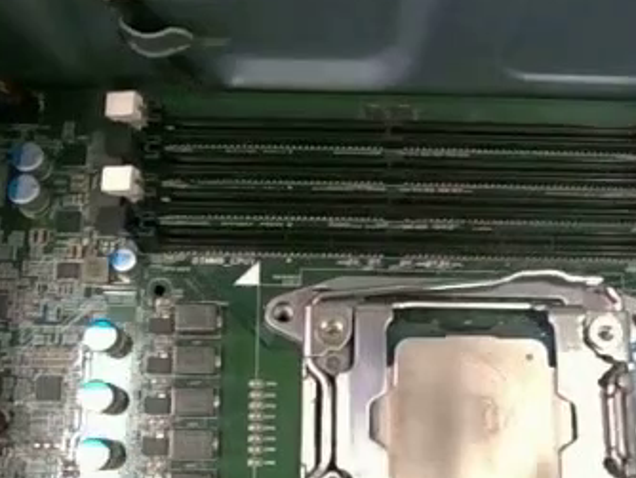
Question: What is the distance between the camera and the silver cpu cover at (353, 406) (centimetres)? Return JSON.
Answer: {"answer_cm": 18.3}

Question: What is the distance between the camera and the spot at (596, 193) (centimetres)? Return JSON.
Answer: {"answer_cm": 20.5}

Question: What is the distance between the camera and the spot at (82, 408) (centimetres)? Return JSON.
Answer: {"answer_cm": 18.6}

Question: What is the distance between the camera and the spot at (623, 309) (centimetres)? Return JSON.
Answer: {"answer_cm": 19.3}

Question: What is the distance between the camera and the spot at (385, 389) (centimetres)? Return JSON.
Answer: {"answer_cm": 18.3}

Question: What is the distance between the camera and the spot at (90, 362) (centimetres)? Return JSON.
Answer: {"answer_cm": 19.0}

